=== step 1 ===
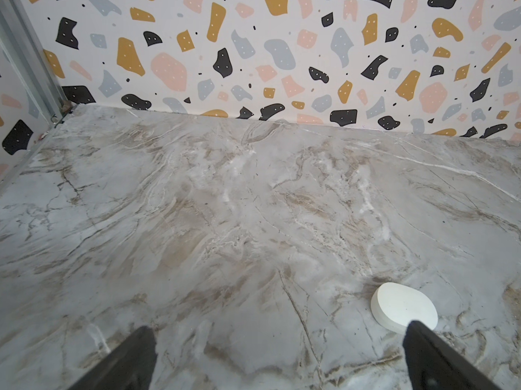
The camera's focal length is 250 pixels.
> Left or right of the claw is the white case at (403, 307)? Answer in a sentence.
In this image, the white case at (403, 307) sits on the gripper's right.
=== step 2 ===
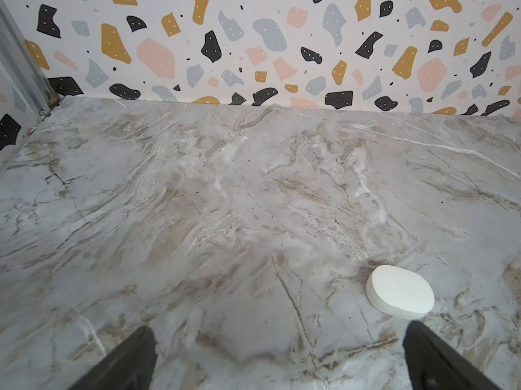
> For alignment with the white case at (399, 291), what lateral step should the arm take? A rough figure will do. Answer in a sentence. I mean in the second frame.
The sideways correction needed to align the end effector with the white case at (399, 291) is 12 centimetres right.
